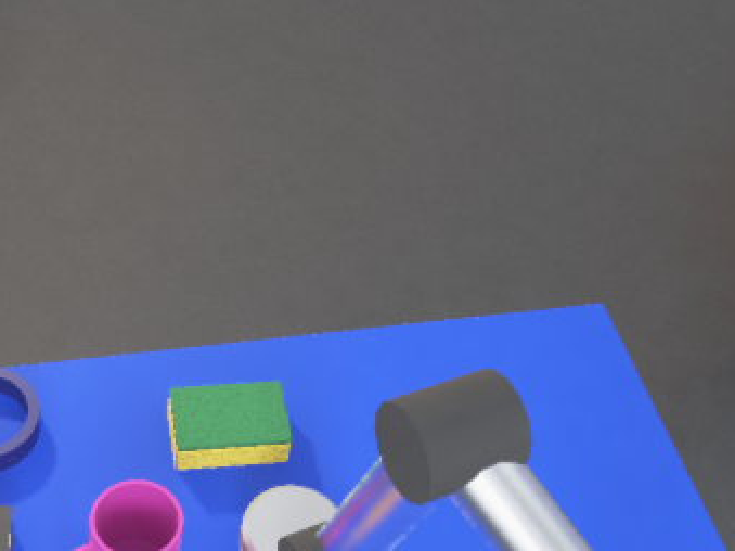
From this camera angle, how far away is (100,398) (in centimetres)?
107.0

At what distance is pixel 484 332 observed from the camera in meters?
1.198

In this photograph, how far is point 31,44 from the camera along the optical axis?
281.6cm

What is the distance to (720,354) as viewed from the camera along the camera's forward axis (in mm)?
2534

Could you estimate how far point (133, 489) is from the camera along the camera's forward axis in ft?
3.031

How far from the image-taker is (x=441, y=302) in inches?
98.40

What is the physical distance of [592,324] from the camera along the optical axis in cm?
122.9

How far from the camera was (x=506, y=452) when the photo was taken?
59.5cm
